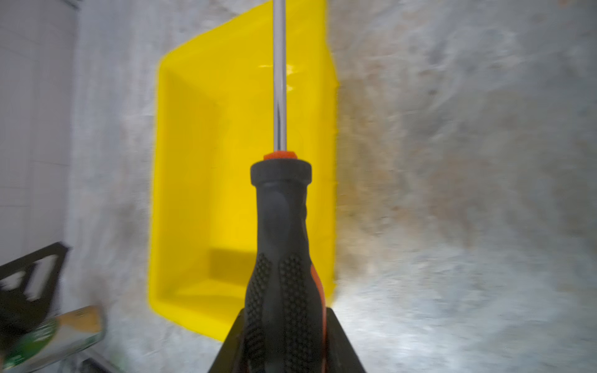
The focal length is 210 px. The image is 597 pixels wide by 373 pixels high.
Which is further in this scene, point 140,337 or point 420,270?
point 140,337

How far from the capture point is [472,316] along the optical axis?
15.4 centimetres

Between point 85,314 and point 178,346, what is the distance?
0.227 metres

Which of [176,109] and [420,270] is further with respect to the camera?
[176,109]

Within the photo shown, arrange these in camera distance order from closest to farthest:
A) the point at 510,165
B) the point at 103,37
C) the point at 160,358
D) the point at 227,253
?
1. the point at 510,165
2. the point at 227,253
3. the point at 160,358
4. the point at 103,37

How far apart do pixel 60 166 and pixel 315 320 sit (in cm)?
71.7

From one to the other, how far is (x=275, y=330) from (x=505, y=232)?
0.179 m

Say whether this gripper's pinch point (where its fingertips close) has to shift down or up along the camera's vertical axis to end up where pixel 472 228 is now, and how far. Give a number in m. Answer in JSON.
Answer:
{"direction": "up", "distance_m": 0.027}

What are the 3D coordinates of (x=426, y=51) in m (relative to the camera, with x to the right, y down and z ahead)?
(0.114, -0.113, 0.174)

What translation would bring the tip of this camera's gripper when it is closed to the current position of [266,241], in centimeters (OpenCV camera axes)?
(-0.7, -3.6, -2.2)

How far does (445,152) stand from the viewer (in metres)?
0.165

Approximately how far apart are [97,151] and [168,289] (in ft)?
1.220

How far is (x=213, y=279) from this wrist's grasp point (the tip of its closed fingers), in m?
0.199

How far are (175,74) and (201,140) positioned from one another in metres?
0.069

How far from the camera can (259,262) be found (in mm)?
72

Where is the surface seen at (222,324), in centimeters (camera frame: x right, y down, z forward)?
(-5.5, 9.8, 17.0)

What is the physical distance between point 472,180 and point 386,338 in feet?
0.451

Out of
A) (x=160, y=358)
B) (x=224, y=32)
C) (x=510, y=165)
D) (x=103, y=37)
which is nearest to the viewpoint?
(x=510, y=165)

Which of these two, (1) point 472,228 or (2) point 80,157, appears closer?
(1) point 472,228

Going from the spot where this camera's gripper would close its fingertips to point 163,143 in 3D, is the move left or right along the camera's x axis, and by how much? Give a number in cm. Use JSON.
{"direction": "left", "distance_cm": 13.4}

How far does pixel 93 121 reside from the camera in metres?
0.436

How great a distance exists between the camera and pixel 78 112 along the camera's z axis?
470 millimetres

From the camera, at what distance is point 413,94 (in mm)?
177

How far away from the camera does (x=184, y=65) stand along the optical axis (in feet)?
0.714

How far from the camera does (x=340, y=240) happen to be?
0.199 metres

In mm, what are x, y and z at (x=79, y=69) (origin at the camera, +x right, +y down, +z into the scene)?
(-477, -269, 475)

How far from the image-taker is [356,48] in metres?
0.199
